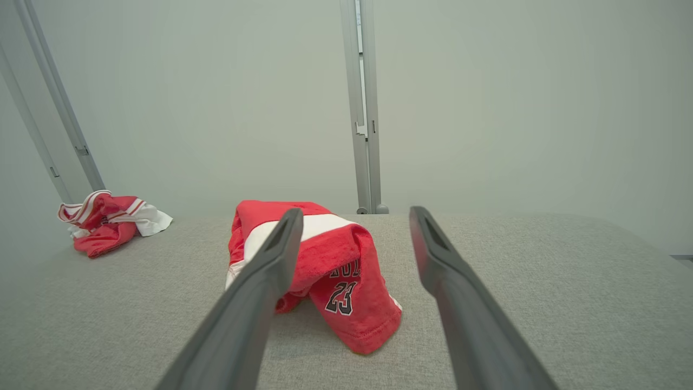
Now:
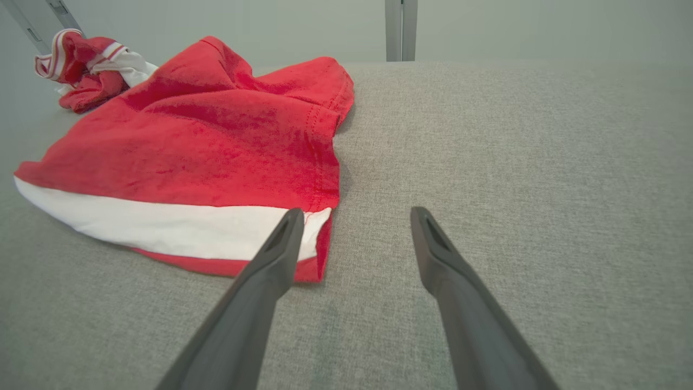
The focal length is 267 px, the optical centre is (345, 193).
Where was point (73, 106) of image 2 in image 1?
[89, 252]
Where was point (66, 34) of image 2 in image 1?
[99, 195]
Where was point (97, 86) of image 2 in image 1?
[114, 235]
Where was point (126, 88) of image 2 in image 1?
[140, 236]
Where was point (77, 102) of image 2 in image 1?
[94, 249]
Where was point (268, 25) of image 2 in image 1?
[262, 176]
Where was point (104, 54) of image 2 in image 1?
[127, 211]
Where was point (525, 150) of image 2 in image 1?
hidden
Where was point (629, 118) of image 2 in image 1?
[525, 275]
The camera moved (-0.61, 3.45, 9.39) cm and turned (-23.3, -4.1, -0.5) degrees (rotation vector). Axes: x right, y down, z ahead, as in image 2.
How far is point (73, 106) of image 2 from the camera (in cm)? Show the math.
In image 1: (89, 252)
Lens distortion: too large to triangulate
Depth ≈ 35.4 cm
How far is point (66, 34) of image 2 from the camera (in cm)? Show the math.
In image 1: (99, 195)
Lens distortion: too large to triangulate
Depth ≈ 33.6 cm
